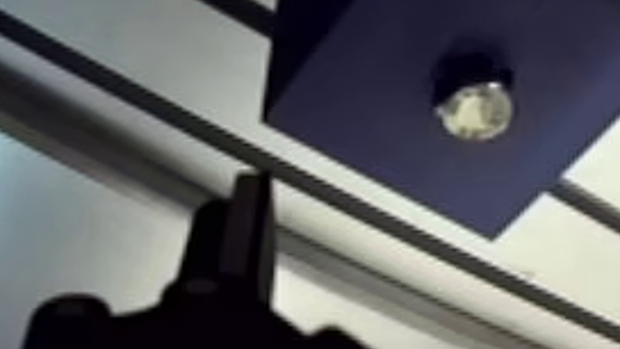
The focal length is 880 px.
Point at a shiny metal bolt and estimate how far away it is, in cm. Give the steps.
Position in the image: (472, 110)
Opposite edges: (444, 129), (509, 96)
Span in pixels = √((509 - 444)² + (129 - 96)²) = 73 px
Actual span ≈ 1.7 cm
Distance = focal length × actual span / span in pixels = 880 × 1.7 / 73 = 20.5 cm
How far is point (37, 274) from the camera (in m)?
0.334
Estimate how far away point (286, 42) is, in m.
0.230
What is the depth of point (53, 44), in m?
0.292
